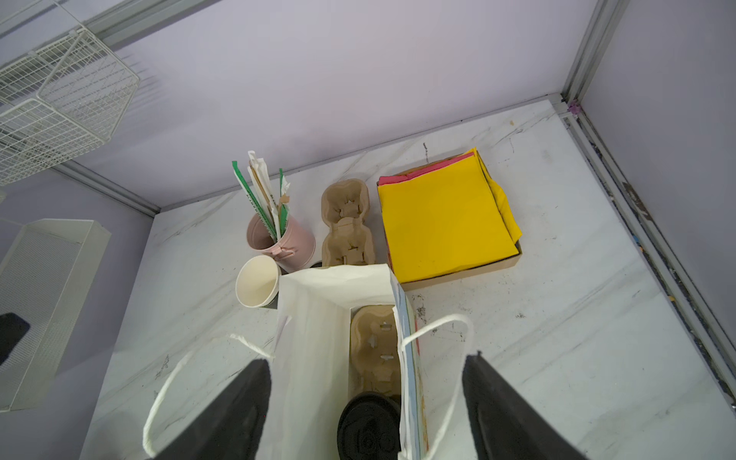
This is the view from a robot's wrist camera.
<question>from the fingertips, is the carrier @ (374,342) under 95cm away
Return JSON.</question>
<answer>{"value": true}</answer>
